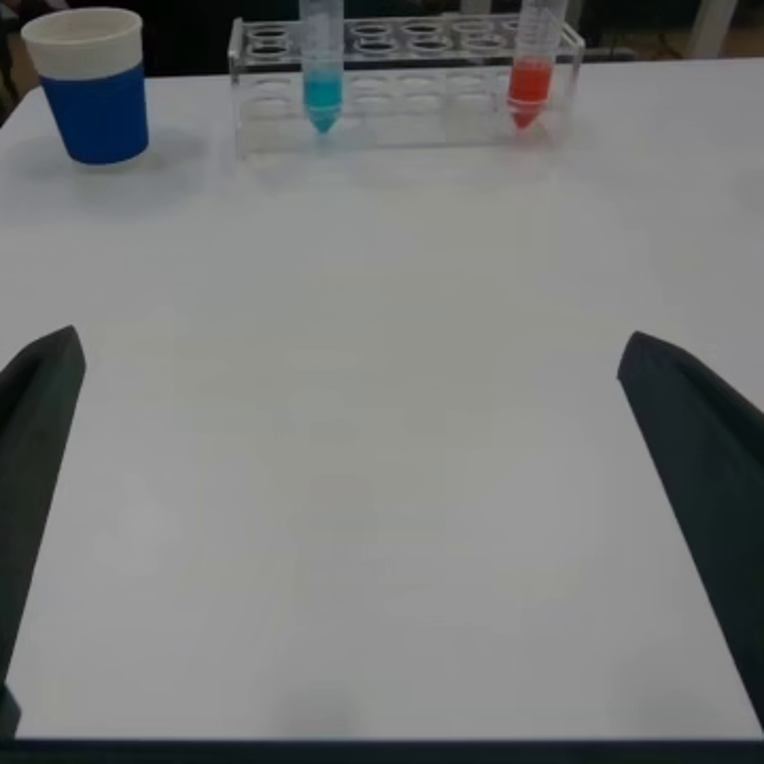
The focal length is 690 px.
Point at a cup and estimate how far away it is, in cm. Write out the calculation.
Location: (85, 51)
Opposite edges: (42, 90), (144, 84)
Span in the image = √((144 - 42)² + (90 - 84)²) = 102 px
Actual span ≈ 6.6 cm
Distance from the camera = focal length · actual span / span in the image = 690 · 6.6 / 102 = 44.6 cm
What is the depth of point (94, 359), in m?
0.34
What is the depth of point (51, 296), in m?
0.38
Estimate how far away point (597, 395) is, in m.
0.31
